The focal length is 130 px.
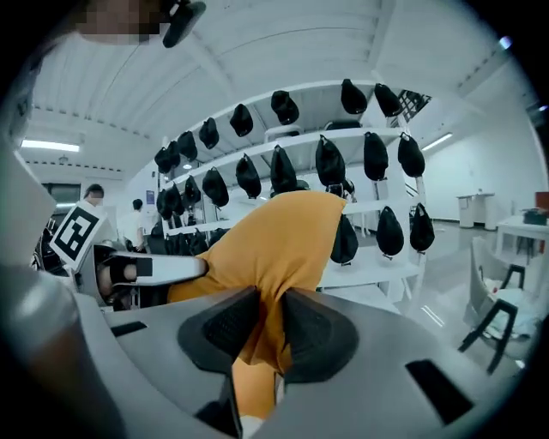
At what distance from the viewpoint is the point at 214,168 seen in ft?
2.555

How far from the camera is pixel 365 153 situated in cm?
52.9

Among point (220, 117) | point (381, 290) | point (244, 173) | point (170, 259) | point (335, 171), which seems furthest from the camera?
point (381, 290)

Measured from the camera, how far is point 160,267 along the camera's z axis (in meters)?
0.091

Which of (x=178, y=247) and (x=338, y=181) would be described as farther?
(x=178, y=247)

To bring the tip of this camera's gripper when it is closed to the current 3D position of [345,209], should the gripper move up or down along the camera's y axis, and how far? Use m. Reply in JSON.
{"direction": "up", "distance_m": 0.119}

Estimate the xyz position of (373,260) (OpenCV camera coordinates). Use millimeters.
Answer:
(719, 268, 766)

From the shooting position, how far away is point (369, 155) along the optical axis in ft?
1.676

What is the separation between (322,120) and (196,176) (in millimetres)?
1196

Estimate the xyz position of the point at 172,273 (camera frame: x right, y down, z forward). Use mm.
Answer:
(-89, 46, 94)

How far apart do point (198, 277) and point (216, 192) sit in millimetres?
732

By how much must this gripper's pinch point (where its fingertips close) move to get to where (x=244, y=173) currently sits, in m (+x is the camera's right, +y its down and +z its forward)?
(-0.145, -0.315, 0.553)

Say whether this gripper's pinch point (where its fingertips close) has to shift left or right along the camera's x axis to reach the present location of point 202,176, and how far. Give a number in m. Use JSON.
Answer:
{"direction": "left", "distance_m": 0.517}

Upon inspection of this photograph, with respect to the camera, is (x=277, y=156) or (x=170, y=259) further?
(x=277, y=156)

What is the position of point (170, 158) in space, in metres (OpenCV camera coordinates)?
(-0.856, -0.541, 0.852)

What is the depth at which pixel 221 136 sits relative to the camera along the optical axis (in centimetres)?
105.5

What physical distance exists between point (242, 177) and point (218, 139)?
426 mm

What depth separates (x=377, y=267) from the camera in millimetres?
663

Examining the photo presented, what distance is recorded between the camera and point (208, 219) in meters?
1.505

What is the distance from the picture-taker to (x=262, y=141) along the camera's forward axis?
1266 millimetres

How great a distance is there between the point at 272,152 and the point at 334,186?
41.0cm

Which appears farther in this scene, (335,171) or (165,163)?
(165,163)

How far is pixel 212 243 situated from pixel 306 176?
103.9cm

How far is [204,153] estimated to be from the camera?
1287 millimetres

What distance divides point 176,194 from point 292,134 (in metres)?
0.979

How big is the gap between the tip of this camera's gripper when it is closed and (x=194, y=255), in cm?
89.7

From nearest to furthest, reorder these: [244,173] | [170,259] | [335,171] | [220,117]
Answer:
[170,259] → [335,171] → [244,173] → [220,117]
